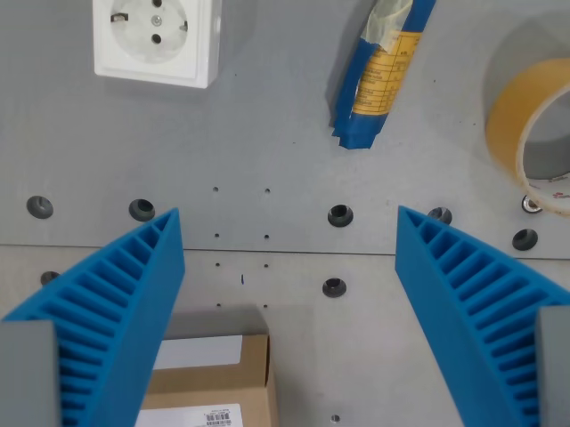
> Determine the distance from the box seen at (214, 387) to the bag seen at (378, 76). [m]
0.23 m
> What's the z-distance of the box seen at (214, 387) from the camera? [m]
0.37 m
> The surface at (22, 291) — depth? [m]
0.41 m
